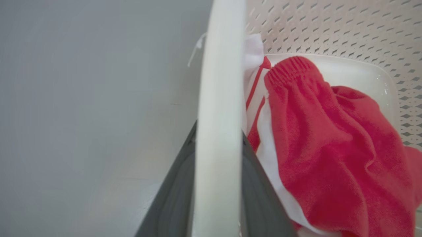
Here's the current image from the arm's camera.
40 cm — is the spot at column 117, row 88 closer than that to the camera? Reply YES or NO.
YES
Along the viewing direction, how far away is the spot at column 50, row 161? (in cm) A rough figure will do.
18 cm
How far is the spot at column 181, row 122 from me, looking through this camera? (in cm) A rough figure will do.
20 cm
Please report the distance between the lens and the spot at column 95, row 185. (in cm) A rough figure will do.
19 cm
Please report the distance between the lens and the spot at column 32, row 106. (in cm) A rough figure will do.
18 cm
